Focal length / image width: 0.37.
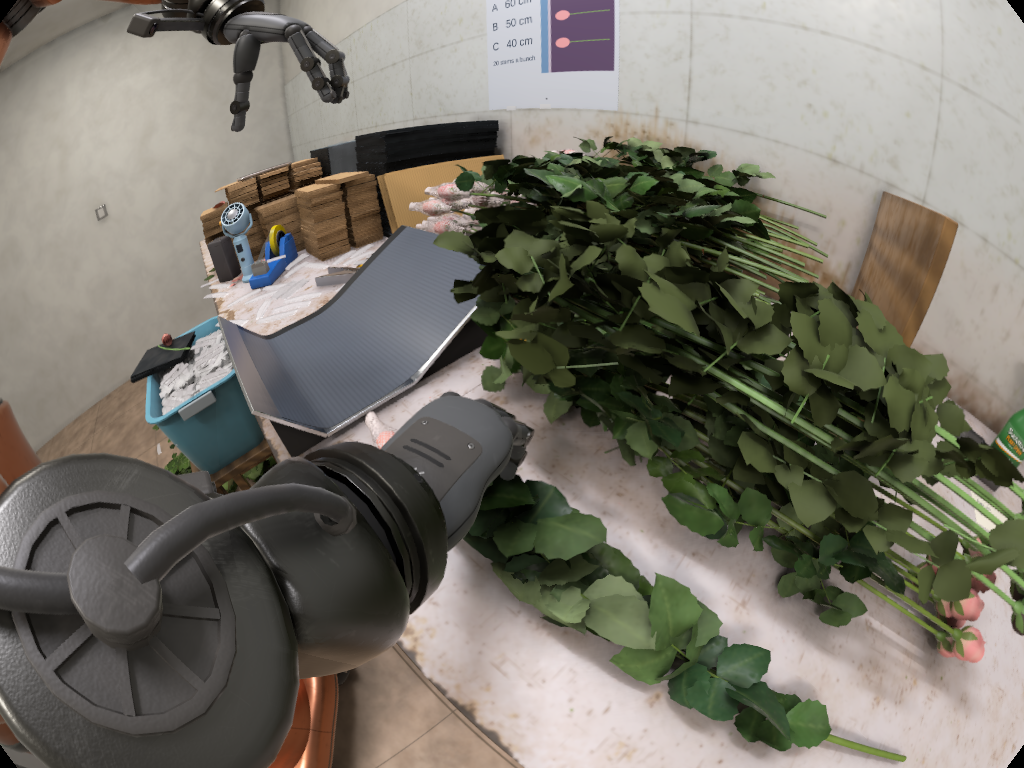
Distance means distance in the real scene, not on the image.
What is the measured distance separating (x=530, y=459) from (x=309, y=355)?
0.348 m

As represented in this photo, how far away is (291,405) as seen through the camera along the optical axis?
36.5 cm

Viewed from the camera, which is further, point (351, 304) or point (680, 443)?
point (351, 304)

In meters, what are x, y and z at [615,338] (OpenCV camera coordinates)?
(0.069, -0.030, 0.245)

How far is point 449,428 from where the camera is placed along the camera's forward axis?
0.164 meters

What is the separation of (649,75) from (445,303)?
66.6 cm

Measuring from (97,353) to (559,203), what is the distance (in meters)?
3.181

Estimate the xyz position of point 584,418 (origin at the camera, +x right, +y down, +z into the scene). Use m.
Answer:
(0.076, 0.036, 0.387)

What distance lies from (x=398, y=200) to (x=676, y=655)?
36.57 inches

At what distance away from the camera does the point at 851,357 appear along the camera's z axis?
6.38 inches

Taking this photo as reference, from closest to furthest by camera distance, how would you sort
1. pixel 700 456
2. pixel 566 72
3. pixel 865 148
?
1. pixel 700 456
2. pixel 865 148
3. pixel 566 72

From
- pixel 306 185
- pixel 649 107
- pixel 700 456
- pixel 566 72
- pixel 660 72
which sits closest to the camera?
pixel 700 456

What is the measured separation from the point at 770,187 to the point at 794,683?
0.766 metres

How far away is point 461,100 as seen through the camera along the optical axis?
3.072ft

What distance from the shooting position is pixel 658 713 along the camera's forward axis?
0.175 metres

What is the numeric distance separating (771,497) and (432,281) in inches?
18.78

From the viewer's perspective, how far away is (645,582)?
8.76 inches

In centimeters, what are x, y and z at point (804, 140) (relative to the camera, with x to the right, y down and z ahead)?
(53.2, -44.2, 43.6)

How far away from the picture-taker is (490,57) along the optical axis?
0.780m

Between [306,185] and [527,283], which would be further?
[306,185]

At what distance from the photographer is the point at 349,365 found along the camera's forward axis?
46.0 cm

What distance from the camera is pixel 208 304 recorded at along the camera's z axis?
2120 millimetres

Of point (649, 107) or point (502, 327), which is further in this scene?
point (649, 107)
